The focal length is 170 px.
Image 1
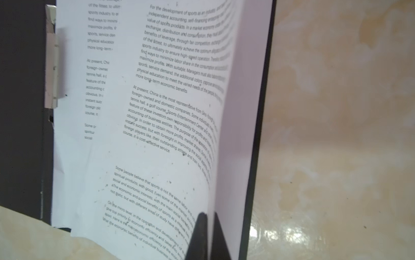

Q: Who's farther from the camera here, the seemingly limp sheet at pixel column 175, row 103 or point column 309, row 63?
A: seemingly limp sheet at pixel column 175, row 103
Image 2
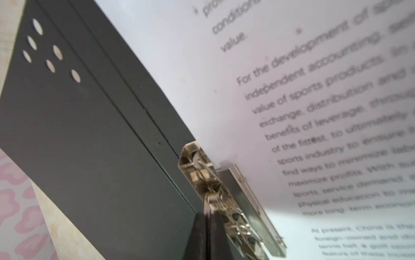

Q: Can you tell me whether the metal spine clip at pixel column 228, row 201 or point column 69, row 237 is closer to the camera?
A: metal spine clip at pixel column 228, row 201
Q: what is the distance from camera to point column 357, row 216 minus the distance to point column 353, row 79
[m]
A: 0.024
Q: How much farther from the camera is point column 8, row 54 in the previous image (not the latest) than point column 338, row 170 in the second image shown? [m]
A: 0.127
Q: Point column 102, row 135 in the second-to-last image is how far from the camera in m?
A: 0.182
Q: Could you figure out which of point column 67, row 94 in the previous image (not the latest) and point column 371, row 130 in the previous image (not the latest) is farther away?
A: point column 67, row 94 in the previous image (not the latest)
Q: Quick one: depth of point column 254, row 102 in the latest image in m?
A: 0.080
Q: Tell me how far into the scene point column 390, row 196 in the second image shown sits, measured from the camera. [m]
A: 0.082
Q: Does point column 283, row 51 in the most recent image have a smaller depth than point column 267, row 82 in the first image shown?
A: yes
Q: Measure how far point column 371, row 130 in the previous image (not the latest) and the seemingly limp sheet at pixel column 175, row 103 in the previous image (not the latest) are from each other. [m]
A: 0.158
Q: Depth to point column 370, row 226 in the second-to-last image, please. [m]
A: 0.135
